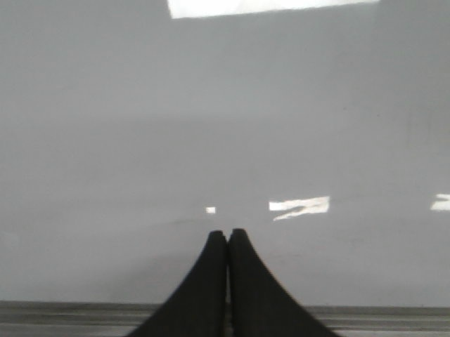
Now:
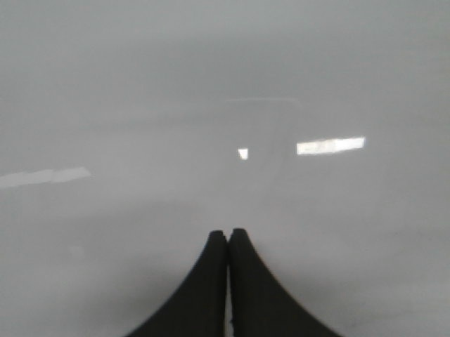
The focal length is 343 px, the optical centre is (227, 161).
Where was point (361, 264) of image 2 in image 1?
[314, 186]
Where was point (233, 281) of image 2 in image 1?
on the gripper
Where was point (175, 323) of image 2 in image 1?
on the gripper
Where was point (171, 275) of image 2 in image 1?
[111, 191]
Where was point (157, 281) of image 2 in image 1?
[94, 196]
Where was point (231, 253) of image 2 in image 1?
on the gripper
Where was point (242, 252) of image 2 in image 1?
on the gripper
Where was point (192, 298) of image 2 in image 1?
on the gripper
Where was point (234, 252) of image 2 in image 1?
on the gripper
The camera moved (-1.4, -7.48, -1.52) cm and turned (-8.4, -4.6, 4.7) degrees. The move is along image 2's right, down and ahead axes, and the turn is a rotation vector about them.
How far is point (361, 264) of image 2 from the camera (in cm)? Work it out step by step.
Match in image 1: (314, 186)
Lens distortion: small
With the camera's turn undone = (314, 186) rotated by (8.4, 4.6, -4.7) degrees = (344, 127)
Parallax in y = 127 - 264 = -137 px
Pixels from centre = 127 - 161 = -34 px
Depth = (focal length × move down - pixels from centre × move ahead) / parallax = (343 × (-7.48) - (-34) × (-1.52)) / (-137) = (-2565.64 - 51.68) / (-137) = -2617.32 / (-137) = 19.1 cm
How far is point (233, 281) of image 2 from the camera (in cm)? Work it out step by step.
Match in image 1: it moves with the camera, so can't triangulate
Depth by eye ≈ 8.9 cm
